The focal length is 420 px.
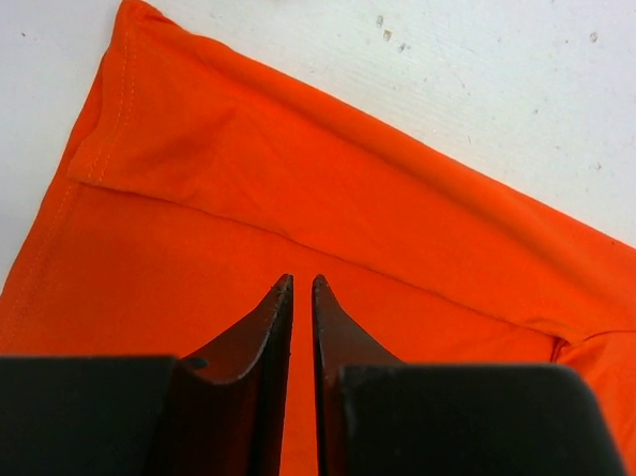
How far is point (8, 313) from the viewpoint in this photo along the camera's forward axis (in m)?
0.248

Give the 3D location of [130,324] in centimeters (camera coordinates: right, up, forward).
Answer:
(-11.9, -5.5, 26.3)

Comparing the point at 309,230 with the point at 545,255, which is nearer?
the point at 309,230

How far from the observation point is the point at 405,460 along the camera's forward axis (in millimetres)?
34

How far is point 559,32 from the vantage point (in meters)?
0.329

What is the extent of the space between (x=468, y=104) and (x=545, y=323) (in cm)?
18.2

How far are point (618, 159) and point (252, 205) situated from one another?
1.014 ft

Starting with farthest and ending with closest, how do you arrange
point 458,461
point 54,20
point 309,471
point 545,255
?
point 545,255 → point 309,471 → point 54,20 → point 458,461

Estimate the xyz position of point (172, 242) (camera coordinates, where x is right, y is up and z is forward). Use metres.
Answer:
(-0.092, -0.003, 0.266)

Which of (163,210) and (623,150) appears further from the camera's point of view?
(623,150)

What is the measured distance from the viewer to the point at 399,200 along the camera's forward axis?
0.974 ft

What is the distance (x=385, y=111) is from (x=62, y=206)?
22.1 cm

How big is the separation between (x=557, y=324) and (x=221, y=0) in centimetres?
34.3

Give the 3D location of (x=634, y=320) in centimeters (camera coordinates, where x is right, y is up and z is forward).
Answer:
(26.5, -6.9, 34.4)

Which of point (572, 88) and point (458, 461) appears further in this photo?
point (572, 88)

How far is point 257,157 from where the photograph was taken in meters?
0.270

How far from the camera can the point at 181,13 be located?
0.264 metres

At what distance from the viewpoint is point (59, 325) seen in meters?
0.255

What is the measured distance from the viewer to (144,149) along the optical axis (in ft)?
0.816

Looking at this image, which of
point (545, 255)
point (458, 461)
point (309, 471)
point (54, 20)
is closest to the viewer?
point (458, 461)

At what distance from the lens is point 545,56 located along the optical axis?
32.7cm

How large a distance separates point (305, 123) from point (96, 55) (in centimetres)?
13.5

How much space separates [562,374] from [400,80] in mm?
293
